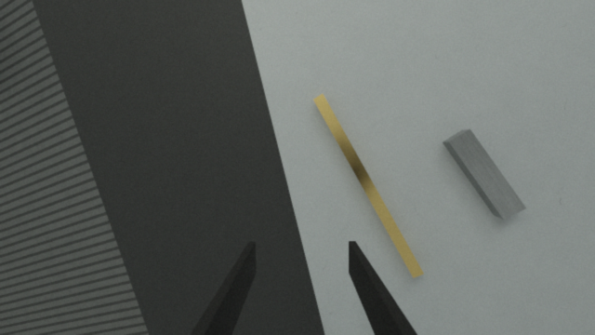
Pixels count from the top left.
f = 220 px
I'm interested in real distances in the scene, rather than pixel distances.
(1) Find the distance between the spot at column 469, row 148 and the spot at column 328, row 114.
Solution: 116 millimetres
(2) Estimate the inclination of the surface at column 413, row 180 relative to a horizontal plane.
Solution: 0°
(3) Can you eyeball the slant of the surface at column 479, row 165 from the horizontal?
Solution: 0°
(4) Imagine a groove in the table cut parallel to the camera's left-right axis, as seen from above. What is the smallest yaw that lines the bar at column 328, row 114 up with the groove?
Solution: 60°
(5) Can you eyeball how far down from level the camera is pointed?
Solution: 78°
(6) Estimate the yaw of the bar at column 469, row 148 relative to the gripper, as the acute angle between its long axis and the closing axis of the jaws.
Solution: 56°
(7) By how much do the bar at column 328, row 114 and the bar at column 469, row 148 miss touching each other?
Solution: 67 millimetres
